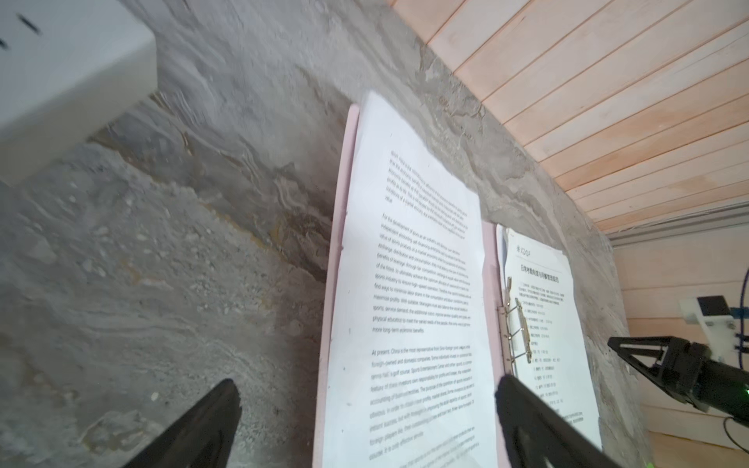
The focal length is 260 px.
- how much to nudge the hand left or right for the sheet near (409,403)
- 0.031 m to the right
- Report the sheet near (409,403)'s offset above or below the gripper's aim line in the gripper's frame.
- 0.089 m down
- How far forward of the tool tip is the sheet near (409,403), along the tool axis?
- 0.054 m
